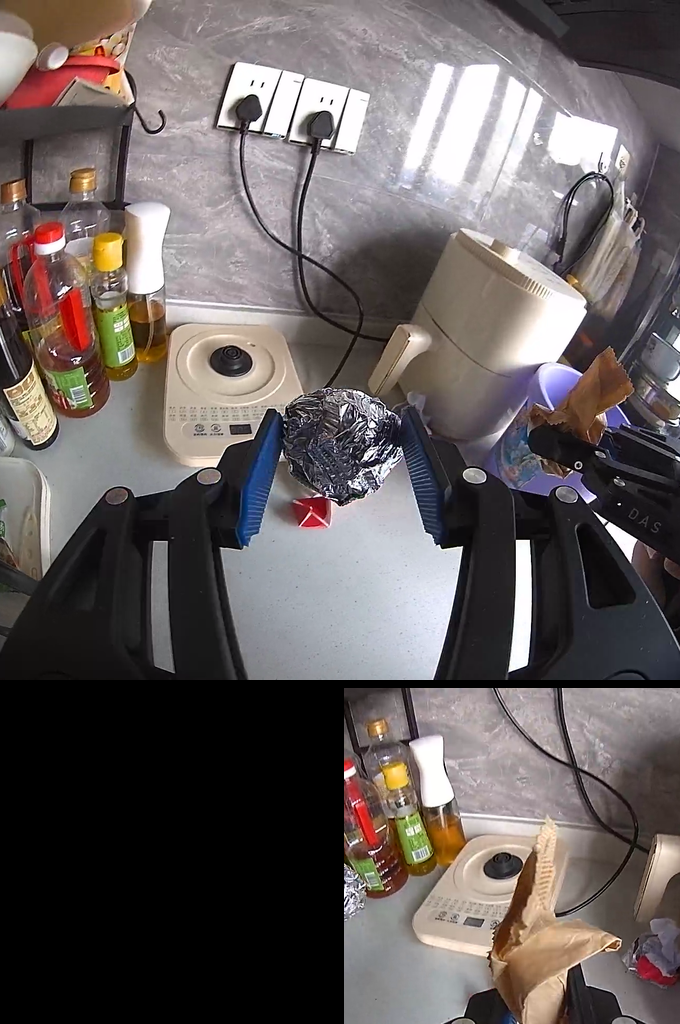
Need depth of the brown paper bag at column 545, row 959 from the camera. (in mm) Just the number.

93

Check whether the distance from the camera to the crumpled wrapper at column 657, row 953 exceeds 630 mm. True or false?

false

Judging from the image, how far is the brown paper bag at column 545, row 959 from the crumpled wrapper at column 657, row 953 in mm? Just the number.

240

